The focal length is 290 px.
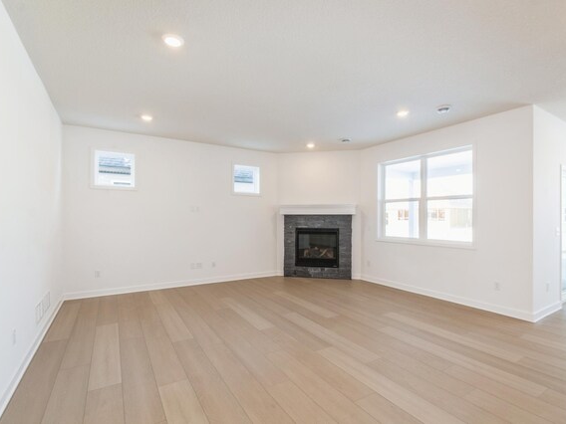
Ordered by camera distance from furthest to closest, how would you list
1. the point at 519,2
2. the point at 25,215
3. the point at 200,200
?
the point at 200,200
the point at 25,215
the point at 519,2

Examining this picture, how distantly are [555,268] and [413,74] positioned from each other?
3.47m

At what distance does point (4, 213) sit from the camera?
2.13 m

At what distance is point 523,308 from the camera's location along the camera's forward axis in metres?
3.63

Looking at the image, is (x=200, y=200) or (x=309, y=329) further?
(x=200, y=200)

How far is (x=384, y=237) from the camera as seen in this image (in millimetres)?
5627

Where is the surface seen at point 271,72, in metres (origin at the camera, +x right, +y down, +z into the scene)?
(-0.11, -1.37, 2.87)

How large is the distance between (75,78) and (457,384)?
14.8 ft

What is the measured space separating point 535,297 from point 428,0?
3714 millimetres

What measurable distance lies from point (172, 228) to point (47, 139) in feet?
7.75

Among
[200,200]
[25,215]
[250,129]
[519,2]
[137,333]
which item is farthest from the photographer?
[200,200]

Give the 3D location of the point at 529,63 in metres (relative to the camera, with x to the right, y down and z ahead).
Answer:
(2.25, -1.36, 2.63)

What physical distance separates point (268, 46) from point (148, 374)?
2.88 meters

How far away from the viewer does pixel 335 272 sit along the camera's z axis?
19.9ft

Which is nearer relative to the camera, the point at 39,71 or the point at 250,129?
the point at 39,71

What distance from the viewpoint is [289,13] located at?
6.73 feet

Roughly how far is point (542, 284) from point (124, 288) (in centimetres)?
615

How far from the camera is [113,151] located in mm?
4968

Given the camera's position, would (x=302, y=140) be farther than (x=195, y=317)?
Yes

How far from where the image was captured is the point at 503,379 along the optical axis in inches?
90.1

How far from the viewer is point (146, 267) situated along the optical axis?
17.0ft

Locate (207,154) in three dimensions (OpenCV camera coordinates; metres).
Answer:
(-1.46, -1.11, 5.75)

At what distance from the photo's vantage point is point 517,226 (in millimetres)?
3706
